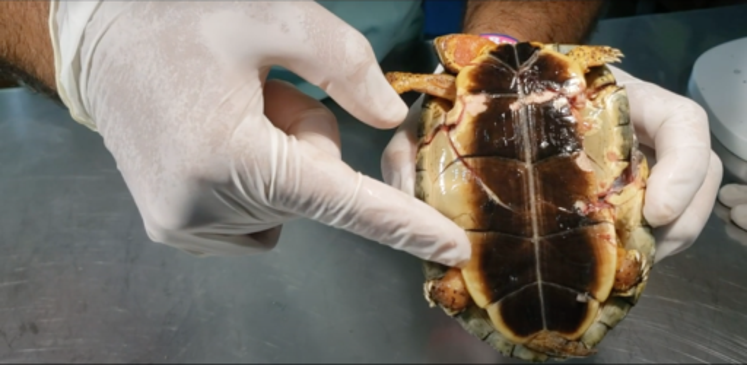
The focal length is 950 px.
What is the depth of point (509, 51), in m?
0.400
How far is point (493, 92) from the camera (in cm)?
39.0
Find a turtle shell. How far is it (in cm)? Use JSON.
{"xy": [539, 197], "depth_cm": 37.4}
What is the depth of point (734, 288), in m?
0.439
